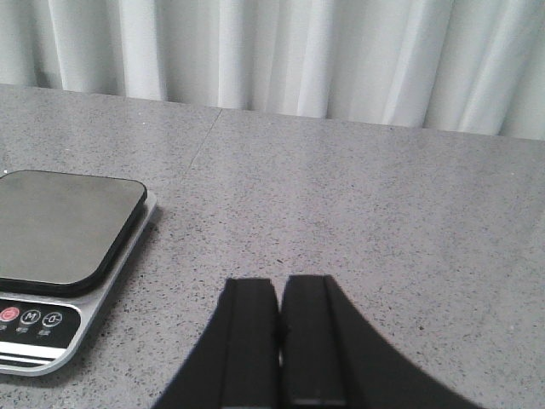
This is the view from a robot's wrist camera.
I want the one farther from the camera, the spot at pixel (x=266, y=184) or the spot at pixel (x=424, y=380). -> spot at pixel (x=266, y=184)
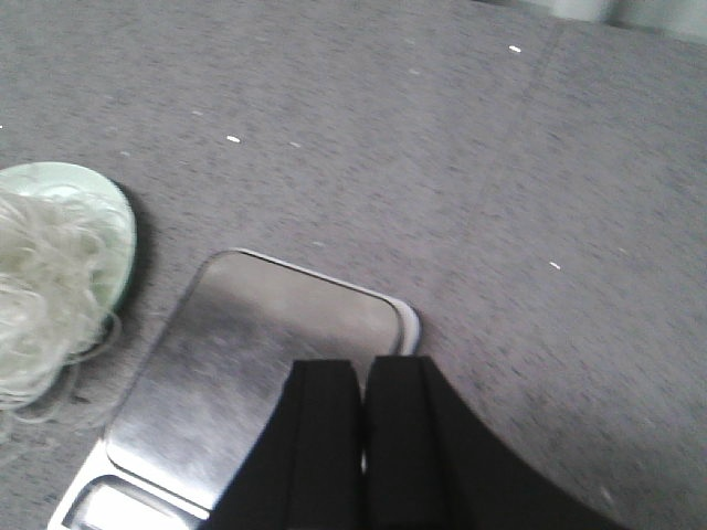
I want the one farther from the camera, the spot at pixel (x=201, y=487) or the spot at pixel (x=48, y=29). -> spot at pixel (x=48, y=29)
